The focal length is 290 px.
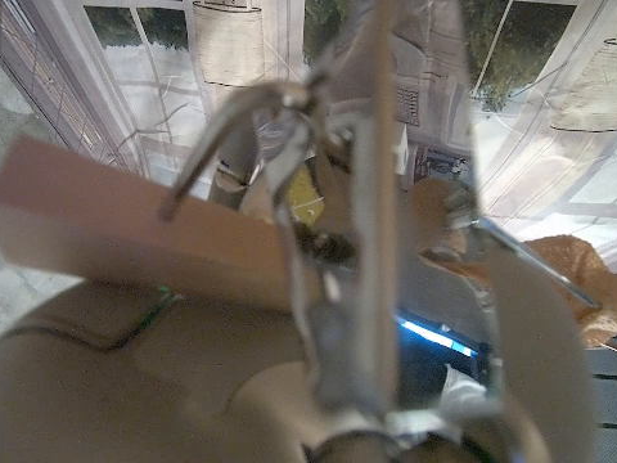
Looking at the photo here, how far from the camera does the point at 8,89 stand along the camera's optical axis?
2.006 feet

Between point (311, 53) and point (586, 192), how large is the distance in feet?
1.827

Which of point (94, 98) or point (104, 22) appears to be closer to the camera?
point (104, 22)

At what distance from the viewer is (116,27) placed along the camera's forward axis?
466mm

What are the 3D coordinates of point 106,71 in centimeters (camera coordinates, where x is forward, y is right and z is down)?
(52.1, -38.2, -27.8)

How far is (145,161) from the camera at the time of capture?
2.184 feet

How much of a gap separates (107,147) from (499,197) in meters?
0.867

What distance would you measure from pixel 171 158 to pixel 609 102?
0.778 meters

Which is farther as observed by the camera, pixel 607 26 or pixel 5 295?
pixel 5 295

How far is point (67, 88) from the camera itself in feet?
1.766

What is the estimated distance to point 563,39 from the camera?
40.7 centimetres

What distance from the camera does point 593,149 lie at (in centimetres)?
51.0

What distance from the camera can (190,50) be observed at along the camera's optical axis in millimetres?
478

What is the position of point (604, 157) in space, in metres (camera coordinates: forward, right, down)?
(0.521, 0.496, -0.114)

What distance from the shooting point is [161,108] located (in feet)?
1.863

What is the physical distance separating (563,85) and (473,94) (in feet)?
0.388

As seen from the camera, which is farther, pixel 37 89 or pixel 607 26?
pixel 37 89

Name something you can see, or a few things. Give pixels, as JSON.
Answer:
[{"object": "hanger bar", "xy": [124, 211]}]
